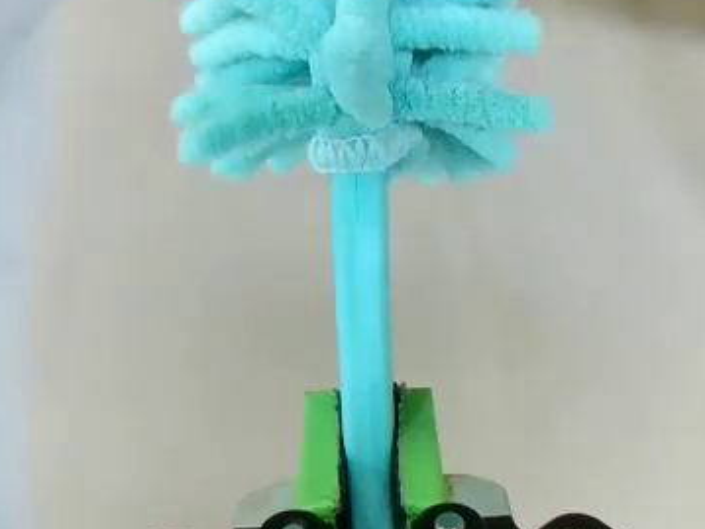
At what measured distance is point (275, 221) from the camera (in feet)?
1.228

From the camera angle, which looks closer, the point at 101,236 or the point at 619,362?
the point at 619,362

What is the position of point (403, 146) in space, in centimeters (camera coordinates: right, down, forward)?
(0.8, -1.9, 11.4)

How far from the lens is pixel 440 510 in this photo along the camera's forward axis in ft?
0.358

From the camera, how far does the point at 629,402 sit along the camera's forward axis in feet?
1.149

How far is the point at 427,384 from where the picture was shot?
0.369 metres

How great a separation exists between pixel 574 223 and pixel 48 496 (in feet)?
1.192

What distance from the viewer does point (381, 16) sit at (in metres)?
0.100

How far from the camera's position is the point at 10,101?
1.369 meters

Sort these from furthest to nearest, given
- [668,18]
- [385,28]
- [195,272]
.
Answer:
[195,272], [668,18], [385,28]

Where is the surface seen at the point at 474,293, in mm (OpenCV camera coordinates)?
(62, 15, 360)

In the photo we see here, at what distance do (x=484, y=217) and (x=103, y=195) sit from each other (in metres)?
0.213

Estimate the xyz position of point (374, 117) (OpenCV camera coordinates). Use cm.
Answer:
(0.3, -2.2, 10.7)

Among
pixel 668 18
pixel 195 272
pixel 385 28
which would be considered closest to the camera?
pixel 385 28

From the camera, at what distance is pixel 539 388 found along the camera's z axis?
0.358 metres

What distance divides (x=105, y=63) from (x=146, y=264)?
0.117m

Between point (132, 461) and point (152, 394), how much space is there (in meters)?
0.047

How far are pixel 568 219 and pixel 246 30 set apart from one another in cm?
27.0

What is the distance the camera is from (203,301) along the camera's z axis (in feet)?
1.269

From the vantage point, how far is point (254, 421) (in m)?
0.389

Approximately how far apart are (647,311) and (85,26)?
34.9 centimetres

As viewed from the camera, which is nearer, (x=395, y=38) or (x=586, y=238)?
(x=395, y=38)
